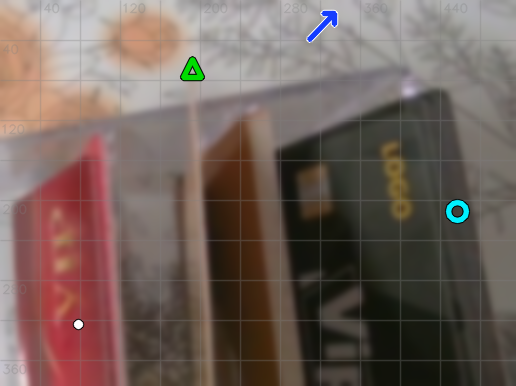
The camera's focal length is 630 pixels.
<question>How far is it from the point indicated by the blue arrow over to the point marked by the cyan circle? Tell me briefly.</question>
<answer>It's about 108 mm.</answer>
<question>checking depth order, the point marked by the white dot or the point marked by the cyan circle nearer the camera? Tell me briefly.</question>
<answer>Looks like the point marked by the cyan circle.</answer>
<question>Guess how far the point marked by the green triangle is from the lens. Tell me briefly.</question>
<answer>Looks like 200 mm.</answer>
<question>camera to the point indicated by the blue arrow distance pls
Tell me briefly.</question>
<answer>207 mm or so.</answer>
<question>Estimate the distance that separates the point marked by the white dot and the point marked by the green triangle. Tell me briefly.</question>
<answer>Best guess: 94 mm.</answer>
